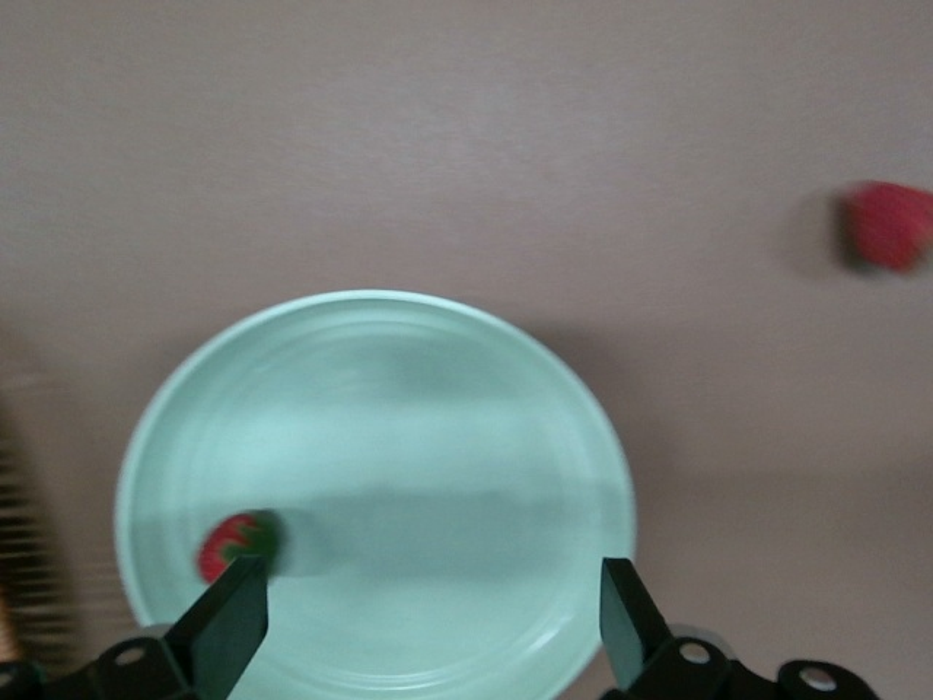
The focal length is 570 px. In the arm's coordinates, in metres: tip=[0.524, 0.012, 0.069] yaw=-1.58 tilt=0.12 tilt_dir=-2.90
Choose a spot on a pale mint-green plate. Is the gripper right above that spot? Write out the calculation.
Pale mint-green plate: at (442, 470)
Where the gripper would land: (440, 470)
Offset right in the image ≈ 0.001 m
Offset up in the image ≈ 0.000 m
Image right, in the arm's axes = (cos(yaw), sin(yaw)) = (cos(-1.58), sin(-1.58)) = (-0.009, -1.000)
Image up, in the arm's axes = (-sin(yaw), cos(yaw)) = (1.000, -0.009)
Move = offset right × image right + offset up × image up = 0.001 × (-0.009, -1.000) + 0.000 × (1.000, -0.009) = (0.000, -0.001) m
New position = tip + move = (0.524, 0.012) + (0.000, -0.001) = (0.524, 0.011) m
Length of the move = √(0.000² + (-0.001)²) = 0.001 m
Lined up (within 0.02 m)? 0.001 < 0.02, so yes
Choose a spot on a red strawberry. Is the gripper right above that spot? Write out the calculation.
Red strawberry: at (889, 215)
Where the gripper would land: (440, 470)
Offset right in the image ≈ 0.177 m
Offset up in the image ≈ 0.101 m
Image right, in the arm's axes = (cos(yaw), sin(yaw)) = (cos(-1.58), sin(-1.58)) = (-0.009, -1.000)
Image up, in the arm's axes = (-sin(yaw), cos(yaw)) = (1.000, -0.009)
Move = offset right × image right + offset up × image up = 0.177 × (-0.009, -1.000) + 0.101 × (1.000, -0.009) = (0.099, -0.178) m
New position = tip + move = (0.524, 0.012) + (0.099, -0.178) = (0.623, -0.166) m
Length of the move = √(0.099² + (-0.178)²) = 0.204 m
Lined up (within 0.02 m)? 0.204 ≥ 0.02, so no
